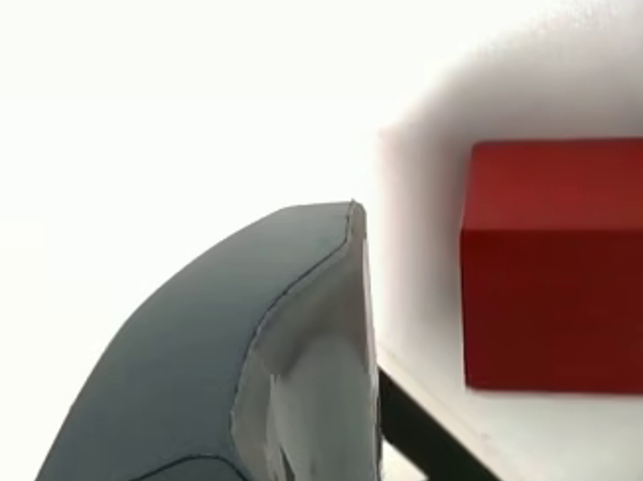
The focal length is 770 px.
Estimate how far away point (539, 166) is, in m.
0.160
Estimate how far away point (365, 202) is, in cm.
18.8
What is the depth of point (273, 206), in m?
0.194
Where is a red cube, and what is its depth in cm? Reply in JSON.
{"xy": [572, 263], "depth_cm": 14.2}
